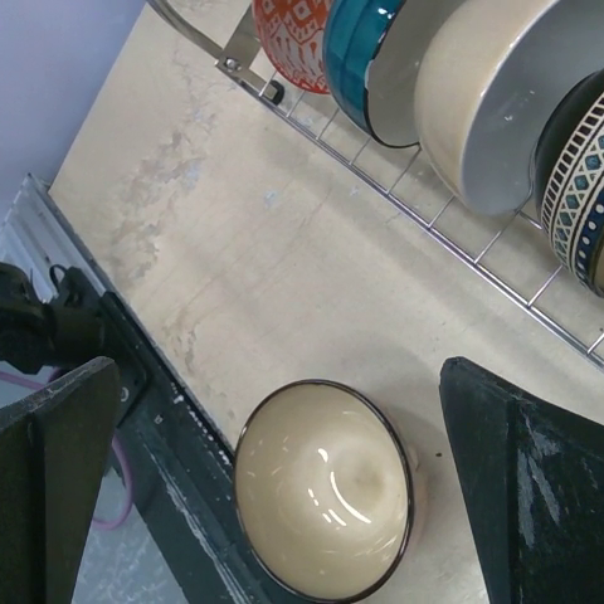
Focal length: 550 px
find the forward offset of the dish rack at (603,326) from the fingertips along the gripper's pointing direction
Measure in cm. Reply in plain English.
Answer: The dish rack at (603,326) lies ahead of the gripper tips, along the gripper axis, by 10.3 cm.
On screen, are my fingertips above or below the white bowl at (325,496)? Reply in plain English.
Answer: In the image, the fingertips are above the white bowl at (325,496).
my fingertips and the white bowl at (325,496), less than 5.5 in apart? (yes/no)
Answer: no
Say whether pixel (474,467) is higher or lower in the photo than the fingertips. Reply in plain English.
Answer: In the photo, pixel (474,467) appears lower than the fingertips.
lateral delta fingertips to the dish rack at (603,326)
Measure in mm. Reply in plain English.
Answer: For the fingers to line up with the dish rack at (603,326), the hand should shift 181 mm right.
